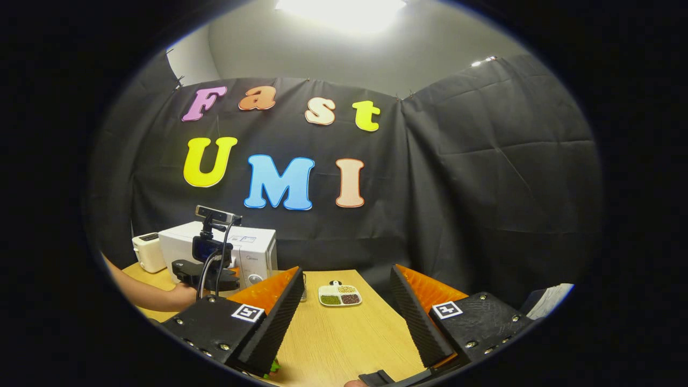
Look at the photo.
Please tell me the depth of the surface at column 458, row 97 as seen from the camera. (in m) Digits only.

0.613

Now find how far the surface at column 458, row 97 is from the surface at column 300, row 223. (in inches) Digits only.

44.8

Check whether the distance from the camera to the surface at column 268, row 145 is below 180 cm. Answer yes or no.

Yes.

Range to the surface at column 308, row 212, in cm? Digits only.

85.6

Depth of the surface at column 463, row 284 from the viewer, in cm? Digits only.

54.3

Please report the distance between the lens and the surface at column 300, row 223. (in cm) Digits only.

83.4

